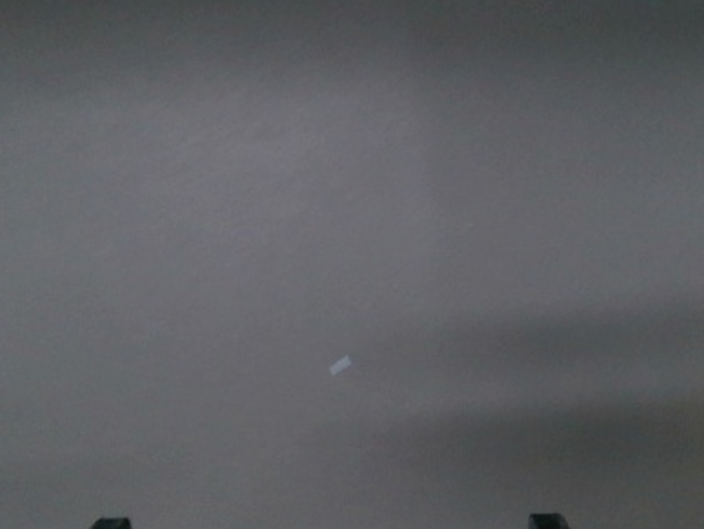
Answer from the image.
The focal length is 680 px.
Question: Using depth, how far is pixel (611, 253) from pixel (320, 373) (cm)? A rough figure will do.
Answer: roughly 20 cm

Question: depth from camera for pixel (425, 449)
(Unit: cm) A rough figure will do.
Answer: roughly 45 cm

Question: need distance pixel (697, 268) to pixel (376, 127)
(Unit: cm) A rough figure will do.
Answer: roughly 22 cm

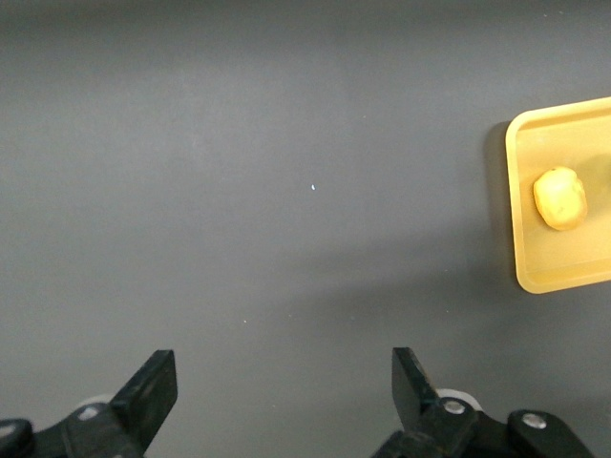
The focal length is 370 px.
Question: Using depth, how far is pixel (64, 306) from pixel (300, 157) (cm)? A rough figure will do.
Answer: roughly 40 cm

Question: depth from camera for pixel (137, 201)
(Unit: cm) A rough figure will do.
Answer: roughly 51 cm

Question: need distance pixel (411, 432) to pixel (315, 34)
(Unit: cm) A rough figure will do.
Answer: roughly 51 cm

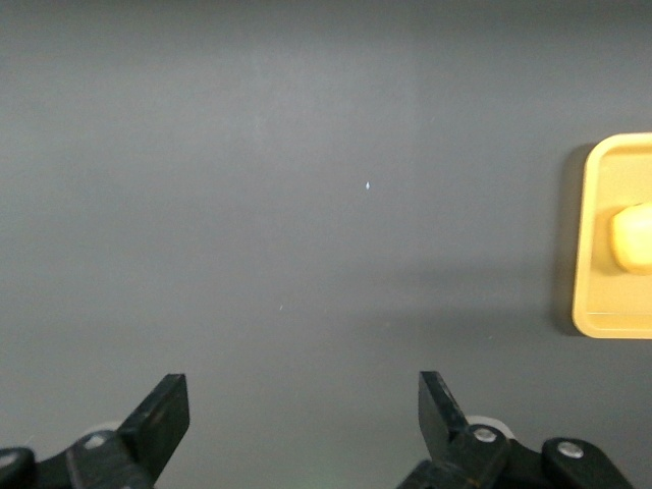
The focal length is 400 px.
Question: Using depth, how far is pixel (255, 417) from pixel (169, 59) (cm)? A rough figure will do.
Answer: roughly 55 cm

Question: depth from camera for pixel (15, 303)
(Unit: cm) A rough figure will do.
Answer: roughly 65 cm

Question: need distance pixel (502, 237) to pixel (597, 304)
(Unit: cm) A rough figure will do.
Answer: roughly 16 cm

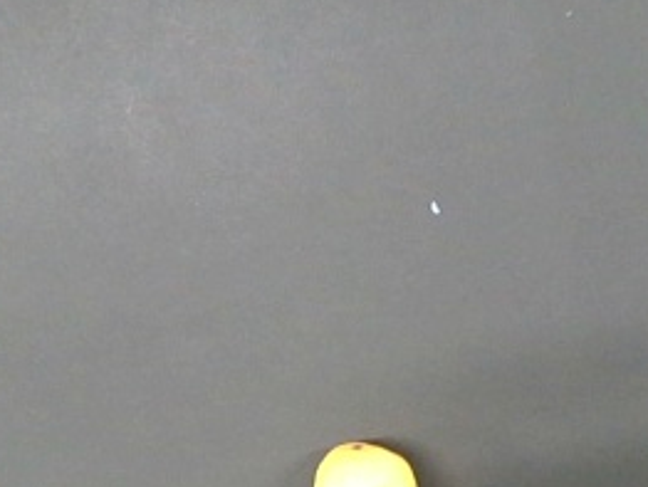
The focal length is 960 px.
Question: Using depth, how far is pixel (63, 236) from pixel (68, 63) (cm)? A rough figure will do.
Answer: roughly 9 cm

Question: depth from camera for pixel (478, 223)
(Unit: cm) A rough figure will do.
Answer: roughly 52 cm

Question: need distance pixel (268, 347) to pixel (285, 226)
(Unit: cm) A rough figure will do.
Answer: roughly 7 cm

